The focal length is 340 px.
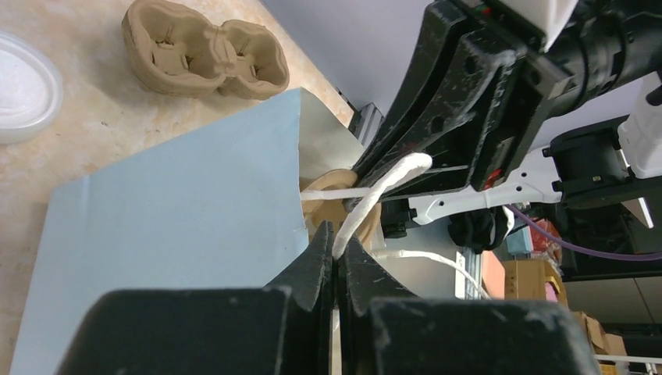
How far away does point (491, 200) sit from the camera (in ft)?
1.50

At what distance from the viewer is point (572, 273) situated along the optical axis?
3.52m

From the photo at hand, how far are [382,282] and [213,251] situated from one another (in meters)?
0.13

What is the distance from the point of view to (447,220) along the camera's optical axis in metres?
0.92

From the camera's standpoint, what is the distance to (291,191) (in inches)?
6.75

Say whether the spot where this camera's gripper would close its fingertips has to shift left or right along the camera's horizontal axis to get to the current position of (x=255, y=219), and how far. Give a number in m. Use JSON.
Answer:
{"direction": "left", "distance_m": 0.042}

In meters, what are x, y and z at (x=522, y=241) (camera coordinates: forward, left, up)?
(3.395, -1.885, -0.540)

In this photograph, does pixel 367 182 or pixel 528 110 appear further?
pixel 367 182

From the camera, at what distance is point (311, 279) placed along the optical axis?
0.278 feet

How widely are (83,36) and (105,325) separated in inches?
18.87

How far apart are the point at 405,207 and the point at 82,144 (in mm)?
417

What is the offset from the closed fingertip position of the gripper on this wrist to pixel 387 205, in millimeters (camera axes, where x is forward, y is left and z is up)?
(383, -80, -8)

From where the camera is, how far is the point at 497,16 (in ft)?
0.50

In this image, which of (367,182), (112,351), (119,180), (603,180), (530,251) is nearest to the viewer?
(112,351)

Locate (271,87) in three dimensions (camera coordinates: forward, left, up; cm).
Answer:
(47.8, 9.3, 14.1)

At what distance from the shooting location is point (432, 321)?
3.1 centimetres

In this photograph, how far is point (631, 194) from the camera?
382 millimetres

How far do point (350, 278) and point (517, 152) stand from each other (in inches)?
5.59

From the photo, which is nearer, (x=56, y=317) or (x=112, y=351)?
(x=112, y=351)

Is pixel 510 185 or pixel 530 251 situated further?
pixel 530 251

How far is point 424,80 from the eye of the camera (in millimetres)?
173

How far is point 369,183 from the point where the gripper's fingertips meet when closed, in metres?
0.06

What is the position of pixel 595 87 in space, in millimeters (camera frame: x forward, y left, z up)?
(177, -138, 53)

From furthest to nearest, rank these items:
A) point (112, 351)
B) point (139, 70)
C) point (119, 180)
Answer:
point (139, 70) → point (119, 180) → point (112, 351)

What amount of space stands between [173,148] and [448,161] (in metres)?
0.18

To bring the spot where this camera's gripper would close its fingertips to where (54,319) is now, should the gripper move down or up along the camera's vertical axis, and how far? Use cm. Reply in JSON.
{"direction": "down", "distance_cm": 7.9}

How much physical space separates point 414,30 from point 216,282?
24.70 inches
